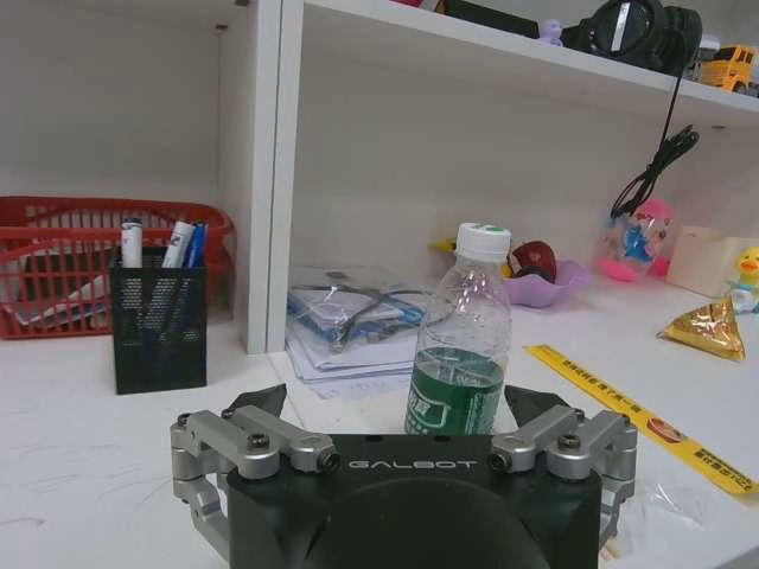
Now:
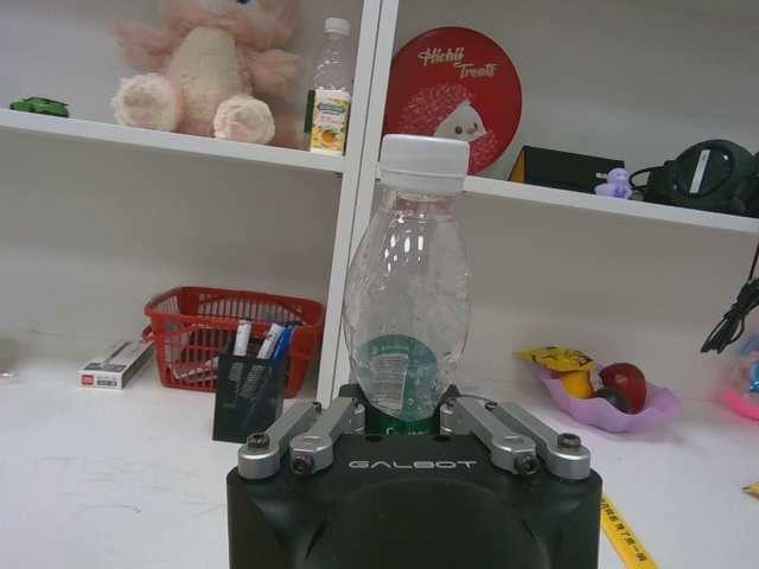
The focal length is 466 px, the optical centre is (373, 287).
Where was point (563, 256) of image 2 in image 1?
[472, 135]
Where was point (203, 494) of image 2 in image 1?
[138, 469]
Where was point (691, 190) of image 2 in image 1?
[613, 47]
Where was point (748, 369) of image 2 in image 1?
[618, 238]
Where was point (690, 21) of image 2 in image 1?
out of view
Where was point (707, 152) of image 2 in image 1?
[627, 5]
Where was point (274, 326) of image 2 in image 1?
[179, 227]
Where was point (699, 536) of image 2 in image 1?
[653, 380]
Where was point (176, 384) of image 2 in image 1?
[24, 334]
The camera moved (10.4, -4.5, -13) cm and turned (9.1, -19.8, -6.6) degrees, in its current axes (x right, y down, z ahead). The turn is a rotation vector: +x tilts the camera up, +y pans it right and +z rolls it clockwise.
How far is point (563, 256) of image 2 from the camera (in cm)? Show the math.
Match in image 1: (472, 135)
Lens distortion: small
With the camera's turn undone = (472, 135) rotated by (-9.1, 19.8, 6.6) degrees = (669, 221)
Parallax in x = 669 - 563 = 106 px
Pixels from centre = 669 - 373 = 296 px
Depth = (focal length * move right - pixels from centre * move ahead) / parallax = (466 * 10.4 - 296 * (-13)) / 106 = (4846.4 - (-3848)) / 106 = 8694.4 / 106 = 82.0 cm
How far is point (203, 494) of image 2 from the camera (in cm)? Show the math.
Match in image 1: (138, 469)
Lens distortion: small
With the camera's turn undone = (138, 469) rotated by (-9.1, 19.8, 6.6) degrees = (285, 515)
Parallax in x = 285 - 203 = 82 px
Pixels from centre = 285 - 373 = -88 px
Depth = (focal length * move right - pixels from centre * move ahead) / parallax = (466 * 10.4 - (-88) * (-13)) / 82 = (4846.4 - 1144) / 82 = 3702.4 / 82 = 45.2 cm
